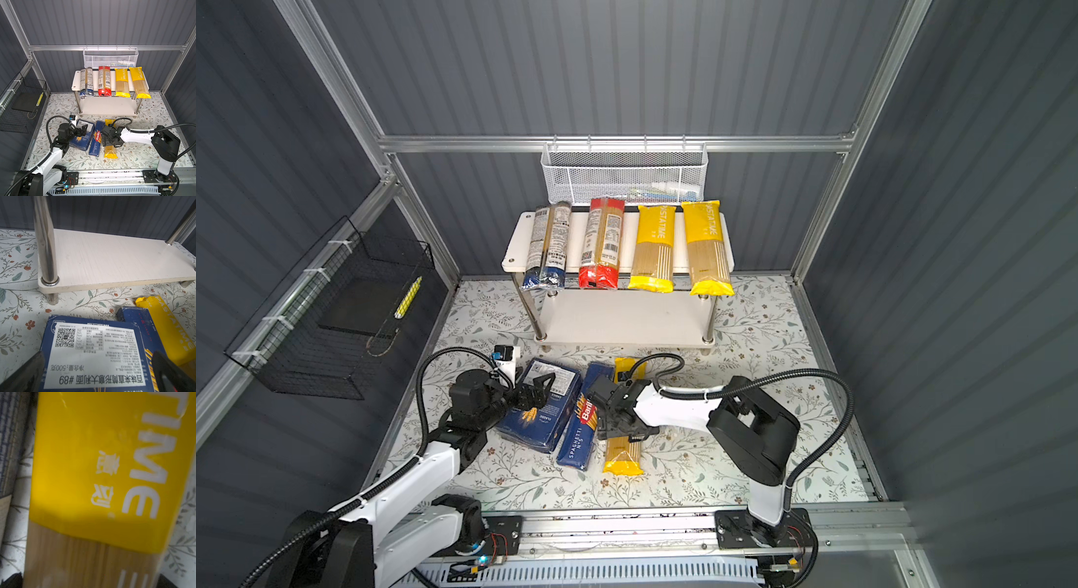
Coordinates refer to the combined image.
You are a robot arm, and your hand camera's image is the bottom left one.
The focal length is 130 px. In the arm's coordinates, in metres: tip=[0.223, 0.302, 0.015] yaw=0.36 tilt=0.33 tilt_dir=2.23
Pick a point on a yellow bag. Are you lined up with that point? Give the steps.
Yellow bag: at (90, 471)
Where the gripper would land: (86, 581)
Offset right in the picture: about 0.005 m
Offset up in the picture: about 0.069 m
Picture right, in the arm's axes = (cos(yaw), sin(yaw)) = (cos(0.36), sin(0.36)) = (0.936, 0.352)
Picture up, in the arm's axes = (-sin(yaw), cos(yaw)) = (-0.352, 0.936)
Move = offset right * picture right + offset up * picture up = 0.005 * (0.936, 0.352) + 0.069 * (-0.352, 0.936) = (-0.020, 0.066) m
Target = tip + move = (0.223, 0.302) + (-0.020, 0.066) = (0.203, 0.368) m
Length of the move = sqrt((-0.020)^2 + 0.066^2) = 0.069 m
Lined up (within 0.02 m)? 0.069 >= 0.02, so no
